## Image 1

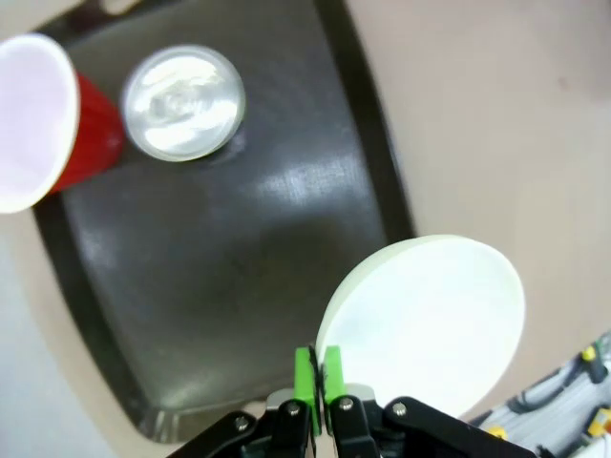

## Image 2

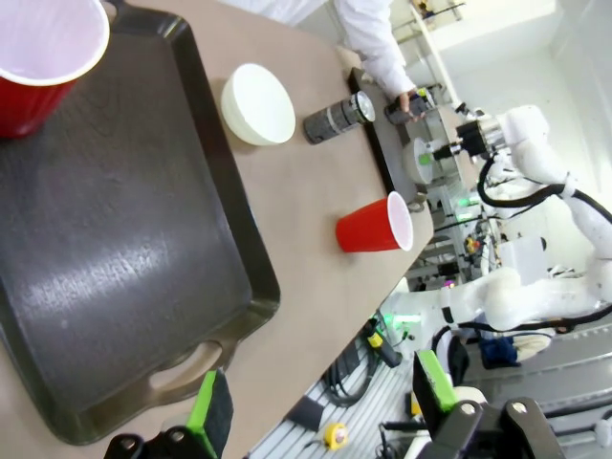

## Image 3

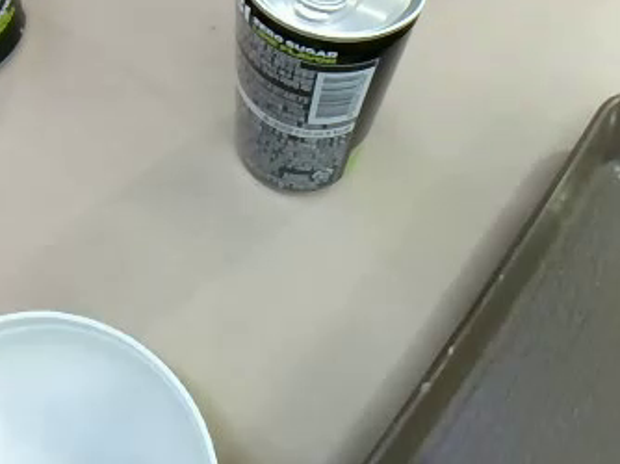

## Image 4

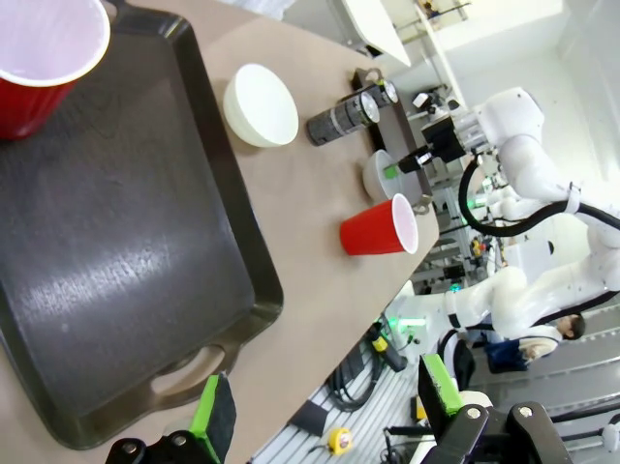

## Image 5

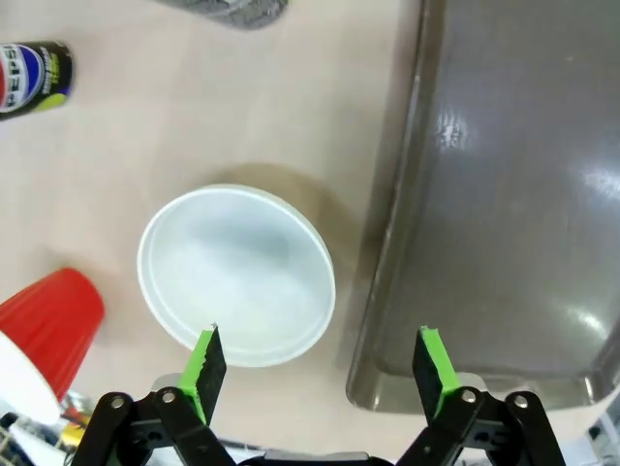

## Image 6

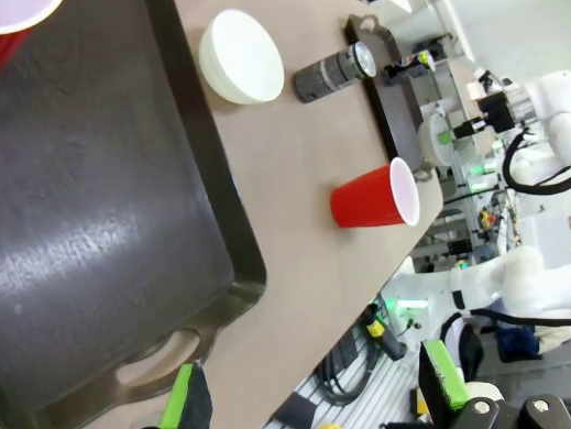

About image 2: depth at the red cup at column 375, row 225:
526 mm
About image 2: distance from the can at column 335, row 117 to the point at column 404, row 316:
679 mm
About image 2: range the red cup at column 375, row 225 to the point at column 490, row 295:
520 mm
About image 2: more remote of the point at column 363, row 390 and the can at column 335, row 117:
the point at column 363, row 390
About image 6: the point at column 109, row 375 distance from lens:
265 mm
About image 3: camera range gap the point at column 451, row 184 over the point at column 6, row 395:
44 mm
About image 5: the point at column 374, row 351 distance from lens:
253 mm
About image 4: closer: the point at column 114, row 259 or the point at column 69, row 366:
the point at column 69, row 366
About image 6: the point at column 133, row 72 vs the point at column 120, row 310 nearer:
the point at column 120, row 310
